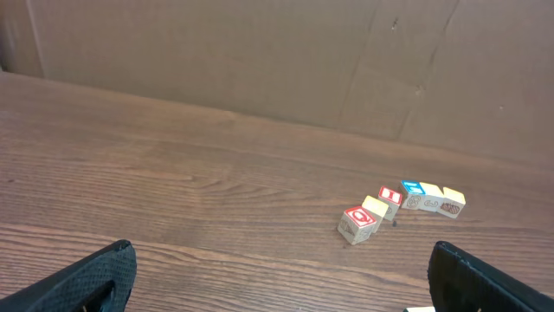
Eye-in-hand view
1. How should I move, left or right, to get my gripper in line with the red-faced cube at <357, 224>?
right
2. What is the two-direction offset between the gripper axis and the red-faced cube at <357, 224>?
right by 9.1 cm, down by 13.9 cm
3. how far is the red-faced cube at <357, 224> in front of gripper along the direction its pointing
18.5 cm
